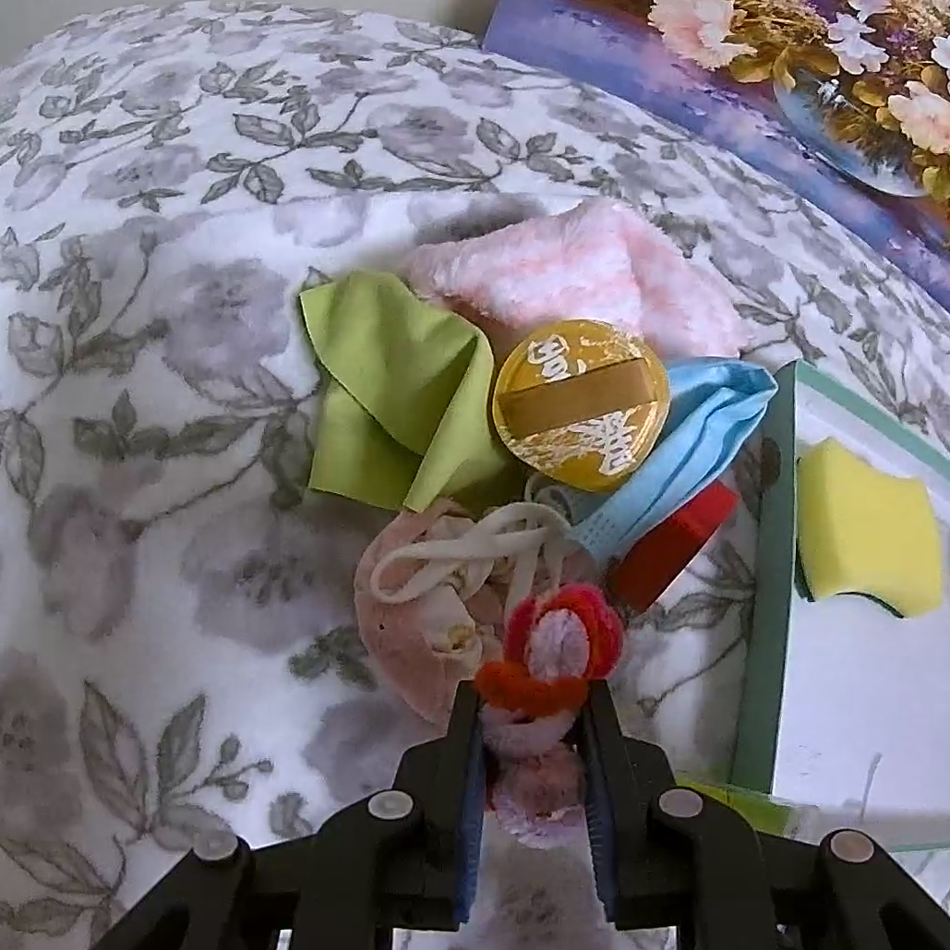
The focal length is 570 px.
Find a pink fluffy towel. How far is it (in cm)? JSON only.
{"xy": [574, 278], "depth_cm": 18.0}
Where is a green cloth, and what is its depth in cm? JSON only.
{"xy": [390, 407], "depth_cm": 19.7}
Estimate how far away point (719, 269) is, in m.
0.303
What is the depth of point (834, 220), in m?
0.389
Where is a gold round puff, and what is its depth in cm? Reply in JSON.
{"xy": [579, 412], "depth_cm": 15.8}
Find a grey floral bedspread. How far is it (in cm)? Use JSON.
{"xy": [67, 379], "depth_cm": 17.3}
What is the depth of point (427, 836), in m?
0.075
